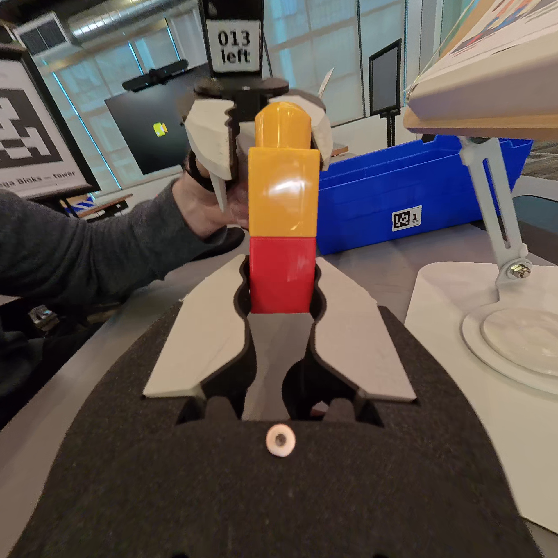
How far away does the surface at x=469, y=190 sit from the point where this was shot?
It's about 31.3 cm away.
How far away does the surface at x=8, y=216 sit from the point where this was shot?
It's about 27.5 cm away.
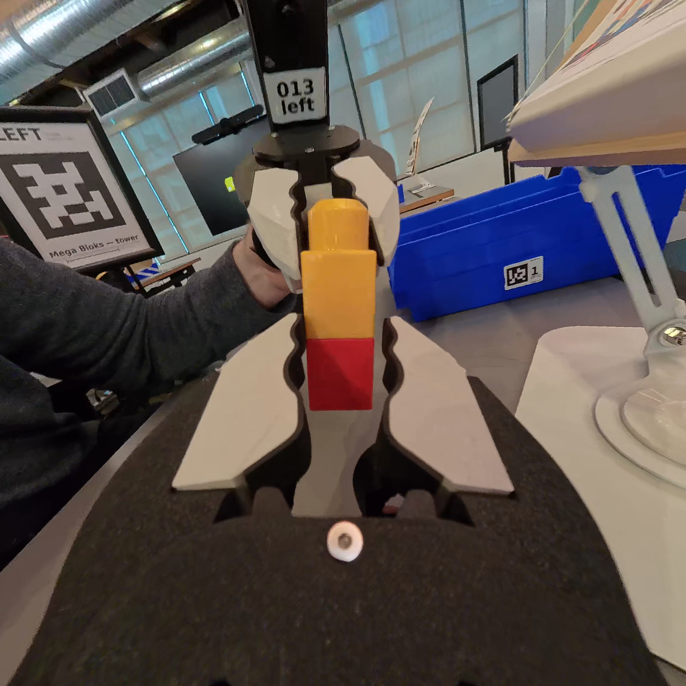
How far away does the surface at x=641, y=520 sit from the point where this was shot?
It's about 13.2 cm away.
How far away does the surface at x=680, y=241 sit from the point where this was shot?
It's about 34.4 cm away.
